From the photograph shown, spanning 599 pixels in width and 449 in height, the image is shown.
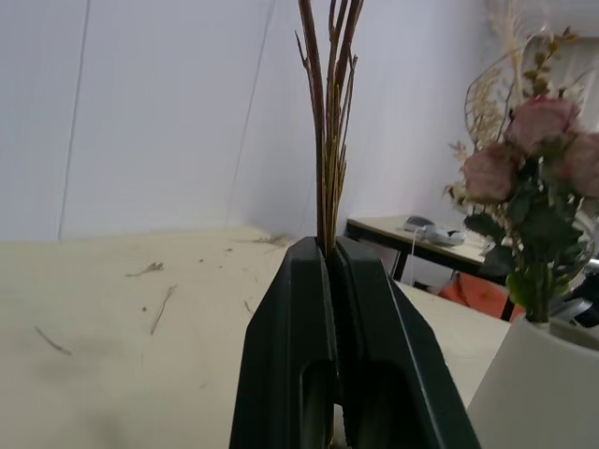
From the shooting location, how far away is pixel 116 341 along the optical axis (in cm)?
35.5

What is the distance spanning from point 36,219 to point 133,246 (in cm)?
14.4

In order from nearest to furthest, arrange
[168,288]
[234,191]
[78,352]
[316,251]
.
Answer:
[316,251], [78,352], [168,288], [234,191]

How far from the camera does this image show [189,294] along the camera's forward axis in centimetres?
49.5

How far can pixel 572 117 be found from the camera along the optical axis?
0.729 ft

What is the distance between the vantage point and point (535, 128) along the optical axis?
228 mm

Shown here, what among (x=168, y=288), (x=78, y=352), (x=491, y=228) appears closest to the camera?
(x=491, y=228)

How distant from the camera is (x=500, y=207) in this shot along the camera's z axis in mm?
257

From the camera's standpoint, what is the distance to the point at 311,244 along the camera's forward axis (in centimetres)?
8.6

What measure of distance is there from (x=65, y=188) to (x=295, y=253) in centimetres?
61.6

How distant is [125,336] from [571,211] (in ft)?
1.285

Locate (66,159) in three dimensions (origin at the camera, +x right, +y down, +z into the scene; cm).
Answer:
(-35.8, -10.3, 56.1)

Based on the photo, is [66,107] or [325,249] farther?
[66,107]

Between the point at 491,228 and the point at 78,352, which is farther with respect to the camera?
the point at 78,352

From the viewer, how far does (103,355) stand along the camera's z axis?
331mm

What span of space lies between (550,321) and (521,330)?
0.023 meters

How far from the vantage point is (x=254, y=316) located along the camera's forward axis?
0.224ft

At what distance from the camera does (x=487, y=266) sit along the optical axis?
0.894 ft

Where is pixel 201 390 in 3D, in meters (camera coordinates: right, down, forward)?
(-0.086, 0.145, 0.322)

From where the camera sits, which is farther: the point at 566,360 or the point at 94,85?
the point at 94,85

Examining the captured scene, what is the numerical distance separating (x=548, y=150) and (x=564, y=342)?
4.64 inches

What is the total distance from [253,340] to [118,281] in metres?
0.472

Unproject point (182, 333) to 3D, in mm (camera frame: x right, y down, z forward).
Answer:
(-128, 118, 402)
